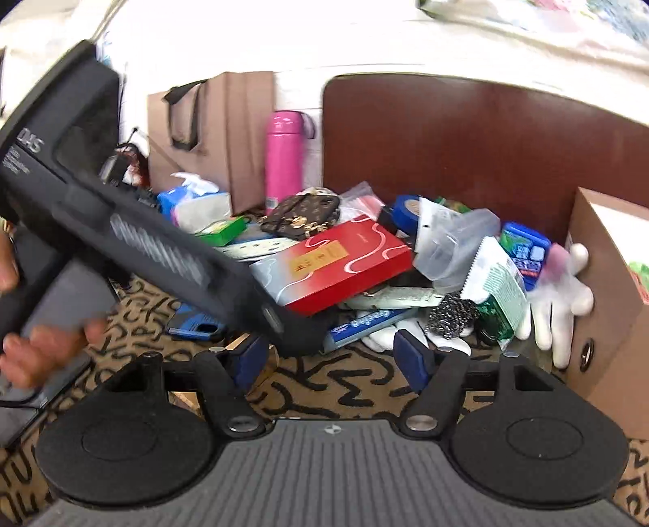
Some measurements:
the pink bottle distance from viewpoint ... 18.8 inches
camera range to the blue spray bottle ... not in view
greater camera distance (the surface at (179, 219), the surface at (389, 458)) ... the surface at (179, 219)
greater camera distance (the surface at (527, 142), the surface at (492, 188)) ... the surface at (492, 188)
